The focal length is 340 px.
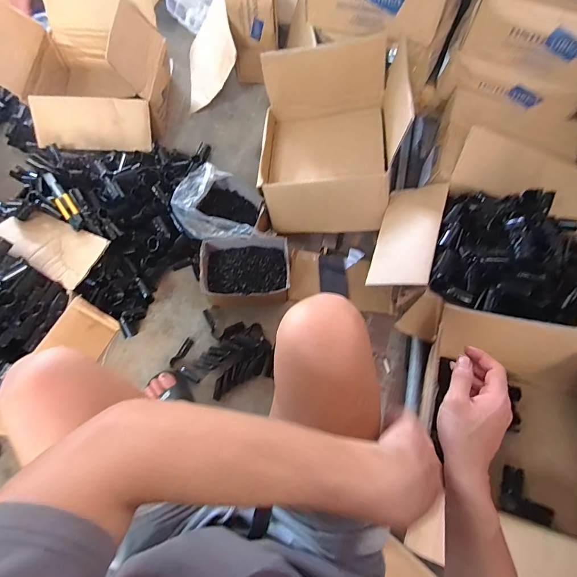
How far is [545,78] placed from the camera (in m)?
0.790

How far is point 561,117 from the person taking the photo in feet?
2.813

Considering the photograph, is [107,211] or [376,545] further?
[107,211]

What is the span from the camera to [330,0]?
31.62 inches

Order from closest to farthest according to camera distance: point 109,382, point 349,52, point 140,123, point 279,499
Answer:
1. point 279,499
2. point 109,382
3. point 349,52
4. point 140,123

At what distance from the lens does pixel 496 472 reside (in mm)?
727

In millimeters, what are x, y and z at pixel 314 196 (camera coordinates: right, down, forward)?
(67, -232, 867)

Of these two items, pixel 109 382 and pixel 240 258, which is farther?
pixel 240 258

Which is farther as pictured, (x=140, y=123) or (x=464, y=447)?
(x=140, y=123)

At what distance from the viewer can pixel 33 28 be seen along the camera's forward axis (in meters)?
0.943

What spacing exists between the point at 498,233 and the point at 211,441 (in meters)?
0.623

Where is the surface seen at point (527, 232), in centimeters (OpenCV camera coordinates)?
(42.9, -10.1, 61.6)

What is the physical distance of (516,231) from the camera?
0.623 metres

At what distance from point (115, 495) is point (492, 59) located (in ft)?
3.453

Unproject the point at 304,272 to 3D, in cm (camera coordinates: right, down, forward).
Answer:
(4.1, -4.2, 89.0)

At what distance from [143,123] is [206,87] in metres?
0.249

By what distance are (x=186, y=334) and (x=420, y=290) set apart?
56.0 cm

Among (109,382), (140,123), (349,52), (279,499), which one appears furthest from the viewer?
(140,123)

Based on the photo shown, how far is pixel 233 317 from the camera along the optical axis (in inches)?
34.15

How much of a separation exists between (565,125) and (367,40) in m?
0.538

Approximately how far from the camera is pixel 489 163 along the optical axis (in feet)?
2.582

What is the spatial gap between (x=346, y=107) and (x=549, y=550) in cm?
108.0

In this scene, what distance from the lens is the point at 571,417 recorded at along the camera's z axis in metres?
0.615
